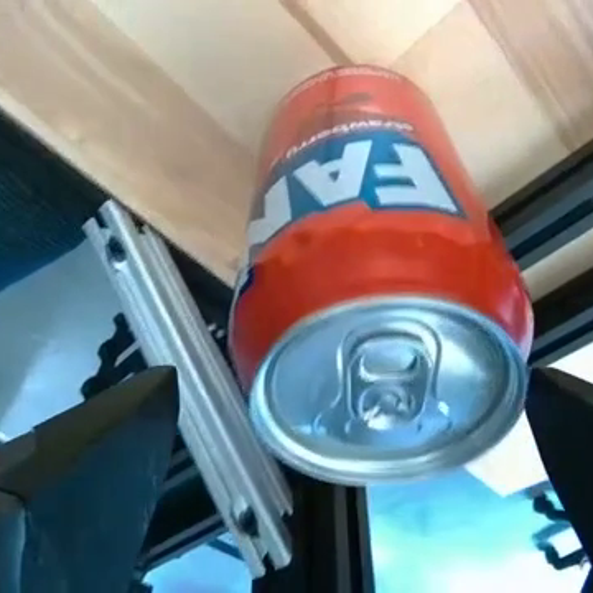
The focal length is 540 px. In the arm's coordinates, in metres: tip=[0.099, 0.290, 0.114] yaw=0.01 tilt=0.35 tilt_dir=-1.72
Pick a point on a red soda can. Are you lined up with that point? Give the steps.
Red soda can: pixel (378, 331)
Where the gripper would land: (353, 380)
Offset right in the image ≈ 0.004 m
Offset up in the image ≈ 0.012 m
Image right, in the arm's axes = (cos(yaw), sin(yaw)) = (cos(0.01), sin(0.01)) = (1.000, 0.010)
Image up, in the arm's axes = (-sin(yaw), cos(yaw)) = (-0.010, 1.000)
Move = offset right × image right + offset up × image up = 0.004 × (1.000, 0.010) + 0.012 × (-0.010, 1.000) = (0.004, 0.012) m
Target = tip + move = (0.099, 0.290) + (0.004, 0.012) = (0.103, 0.302) m
Length of the move = √(0.004² + 0.012²) = 0.013 m
Lined up (within 0.02 m)? 0.013 < 0.02, so yes
